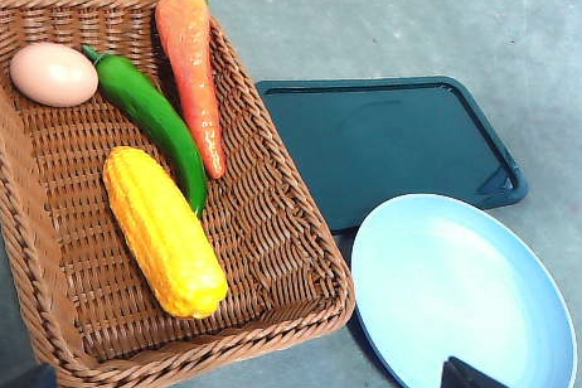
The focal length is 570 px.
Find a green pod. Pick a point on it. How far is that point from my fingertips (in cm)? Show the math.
Where the fingertips would meet: pixel (255, 376), depth ≈ 12.3 cm
Green pod: pixel (129, 87), depth ≈ 42.5 cm
Ahead = object depth - fingertip depth = 42.5 - 12.3 = 30.2 cm
Right of the fingertips ≈ -9.2 cm
Down from the fingertips ≈ -14.2 cm
Total distance = √(ahead² + right² + down²) = √(30.2² + (-9.2)² + (-14.2)²) = 34.6 cm
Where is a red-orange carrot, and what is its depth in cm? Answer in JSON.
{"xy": [182, 10], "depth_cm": 42.7}
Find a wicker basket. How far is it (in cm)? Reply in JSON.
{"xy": [95, 319], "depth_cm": 35.6}
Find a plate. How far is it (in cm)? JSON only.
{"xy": [450, 285], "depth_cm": 48.5}
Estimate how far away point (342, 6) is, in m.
0.648
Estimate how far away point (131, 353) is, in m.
0.353
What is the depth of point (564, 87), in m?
0.721
